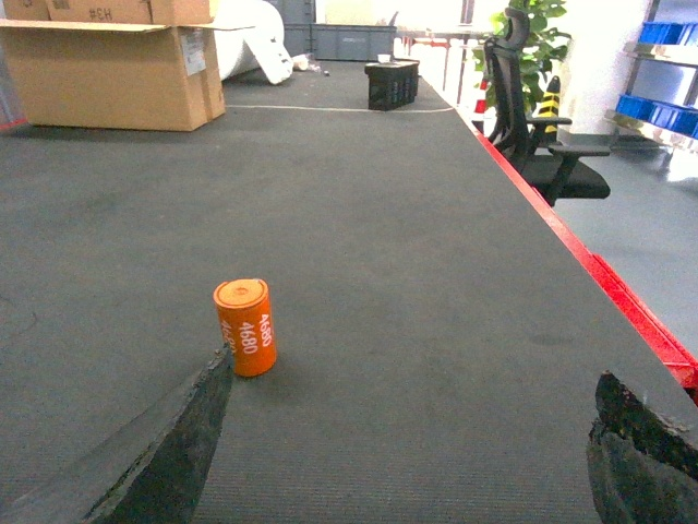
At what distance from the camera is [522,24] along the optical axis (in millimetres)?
1723

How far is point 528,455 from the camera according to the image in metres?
0.334

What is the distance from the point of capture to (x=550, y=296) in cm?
52.0

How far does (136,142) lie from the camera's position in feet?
3.425

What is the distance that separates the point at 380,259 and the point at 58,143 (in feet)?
2.957

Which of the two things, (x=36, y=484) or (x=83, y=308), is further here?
(x=83, y=308)

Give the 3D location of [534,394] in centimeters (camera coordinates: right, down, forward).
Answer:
(15.7, 10.9, 38.5)

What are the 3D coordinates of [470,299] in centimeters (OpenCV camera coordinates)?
(13.2, 3.3, 51.0)

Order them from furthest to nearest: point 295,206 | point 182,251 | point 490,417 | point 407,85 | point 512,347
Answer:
1. point 407,85
2. point 295,206
3. point 182,251
4. point 512,347
5. point 490,417

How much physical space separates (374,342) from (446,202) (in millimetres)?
410

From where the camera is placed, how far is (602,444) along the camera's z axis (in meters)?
0.093

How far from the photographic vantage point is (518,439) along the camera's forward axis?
0.346 meters

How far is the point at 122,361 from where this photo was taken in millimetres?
408

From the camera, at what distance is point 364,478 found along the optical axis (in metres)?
0.316

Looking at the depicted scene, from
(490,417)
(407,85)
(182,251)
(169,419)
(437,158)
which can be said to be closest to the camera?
(169,419)

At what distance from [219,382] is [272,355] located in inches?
12.21

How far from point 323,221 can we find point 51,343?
39.1 cm

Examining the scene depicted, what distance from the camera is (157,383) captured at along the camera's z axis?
0.386m

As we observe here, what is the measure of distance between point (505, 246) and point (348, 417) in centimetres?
38.5

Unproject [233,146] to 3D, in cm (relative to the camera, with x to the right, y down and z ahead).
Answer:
(-29.1, -29.5, 102.8)

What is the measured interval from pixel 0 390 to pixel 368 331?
33.1cm

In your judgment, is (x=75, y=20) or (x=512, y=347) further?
(x=75, y=20)
